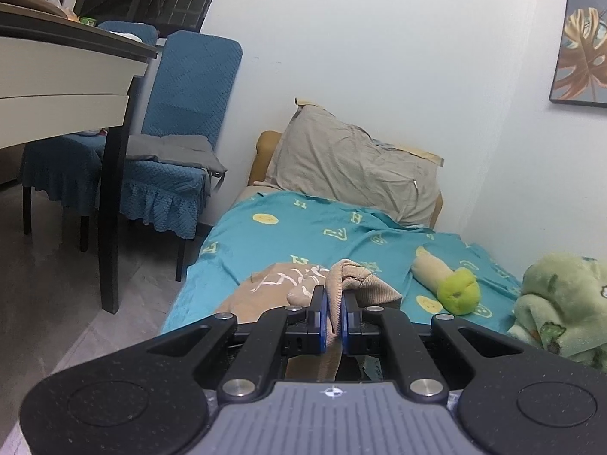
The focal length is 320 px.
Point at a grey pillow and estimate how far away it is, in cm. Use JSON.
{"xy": [322, 155], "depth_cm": 121.8}
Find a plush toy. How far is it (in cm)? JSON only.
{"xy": [458, 291], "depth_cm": 67.2}
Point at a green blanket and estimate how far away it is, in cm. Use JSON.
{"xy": [560, 314], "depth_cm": 48.0}
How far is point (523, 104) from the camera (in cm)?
131.0
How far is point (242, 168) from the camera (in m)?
1.398
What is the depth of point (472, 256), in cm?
117.8
